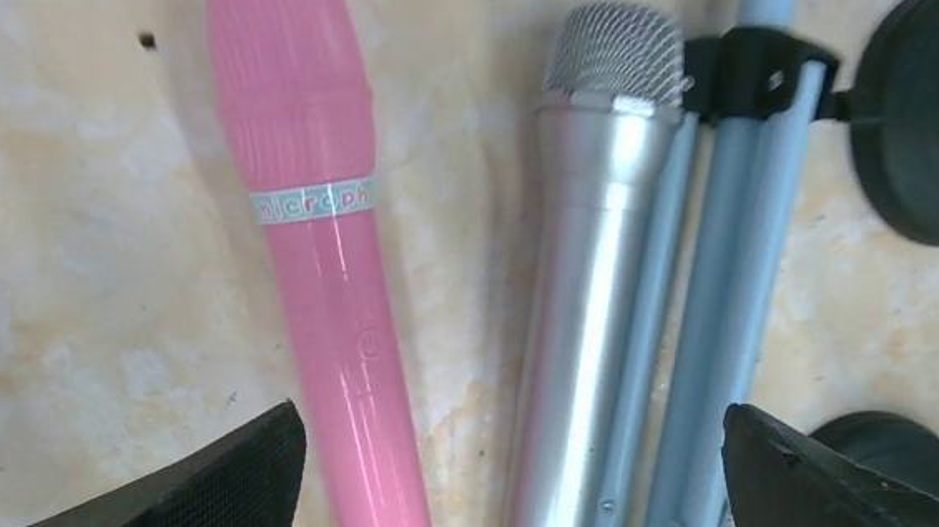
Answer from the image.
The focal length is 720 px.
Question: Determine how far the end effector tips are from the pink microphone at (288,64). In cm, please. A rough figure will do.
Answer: 12

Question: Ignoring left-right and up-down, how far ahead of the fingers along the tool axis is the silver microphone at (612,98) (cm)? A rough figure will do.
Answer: 11

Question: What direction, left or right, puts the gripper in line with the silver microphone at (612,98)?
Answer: right

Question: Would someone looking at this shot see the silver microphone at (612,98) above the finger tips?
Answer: yes

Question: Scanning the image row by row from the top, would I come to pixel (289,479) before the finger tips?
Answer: no

